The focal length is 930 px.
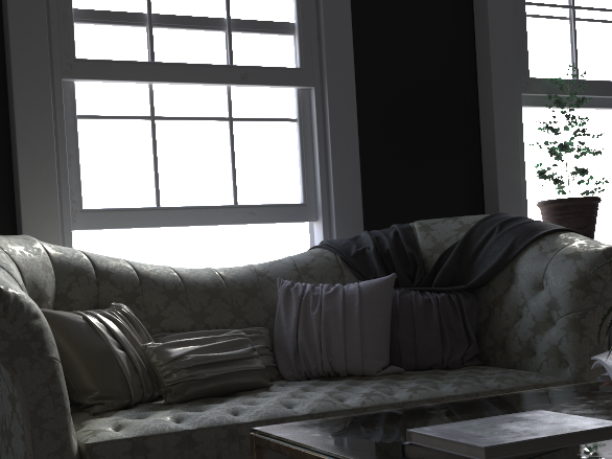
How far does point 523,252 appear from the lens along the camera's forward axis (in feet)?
13.6

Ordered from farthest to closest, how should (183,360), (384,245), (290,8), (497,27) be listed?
1. (497,27)
2. (290,8)
3. (384,245)
4. (183,360)

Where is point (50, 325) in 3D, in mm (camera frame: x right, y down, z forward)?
(-945, 355, 3370)

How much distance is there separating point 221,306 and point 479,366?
116cm

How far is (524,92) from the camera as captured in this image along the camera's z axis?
225 inches

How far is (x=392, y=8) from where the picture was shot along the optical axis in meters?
5.45

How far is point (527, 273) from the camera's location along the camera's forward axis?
160 inches

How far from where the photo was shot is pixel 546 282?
3956 mm

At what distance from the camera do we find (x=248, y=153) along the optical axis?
16.2 feet

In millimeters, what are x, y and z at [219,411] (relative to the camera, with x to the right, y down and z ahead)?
(-299, 632, 3176)

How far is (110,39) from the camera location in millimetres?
4570

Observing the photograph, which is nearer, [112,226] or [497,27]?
[112,226]

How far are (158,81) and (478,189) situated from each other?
210 centimetres

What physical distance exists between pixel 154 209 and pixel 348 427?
280cm

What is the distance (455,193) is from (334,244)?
1319mm

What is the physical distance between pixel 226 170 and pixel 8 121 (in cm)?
112

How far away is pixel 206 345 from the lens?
3568 millimetres

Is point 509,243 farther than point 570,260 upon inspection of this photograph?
Yes

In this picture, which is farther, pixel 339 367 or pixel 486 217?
pixel 486 217

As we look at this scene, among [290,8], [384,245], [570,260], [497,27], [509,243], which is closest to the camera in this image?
[570,260]

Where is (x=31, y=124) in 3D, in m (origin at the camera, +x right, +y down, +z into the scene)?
(-1.28, -0.49, 4.30)

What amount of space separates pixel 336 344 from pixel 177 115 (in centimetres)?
158

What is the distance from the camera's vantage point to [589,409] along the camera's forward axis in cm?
210
